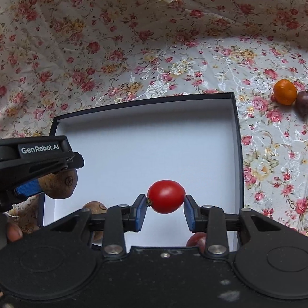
(1) Can you tell how far the box @ (237, 132) is from the camera? Tell me briefly.
Solution: In camera coordinates, the box @ (237, 132) has a depth of 19.0 cm.
(2) I'm checking: the flowered cloth @ (114, 59) further than 16 cm from the camera? Reply YES or NO.
Solution: YES
(3) I want to know how far the small red tomato @ (165, 197) is from the flowered cloth @ (114, 59). Tell me briefly.
Solution: The distance separating the small red tomato @ (165, 197) and the flowered cloth @ (114, 59) is roughly 32.0 cm.
(4) Camera distance of the small red tomato @ (165, 197)? Tell me briefly.
Solution: From the lens, the small red tomato @ (165, 197) is about 12.2 cm away.
(5) Camera distance of the dark purple fruit @ (305, 103)? Tell me briefly.
Solution: Along the camera's viewing axis, the dark purple fruit @ (305, 103) is 17.8 cm out.
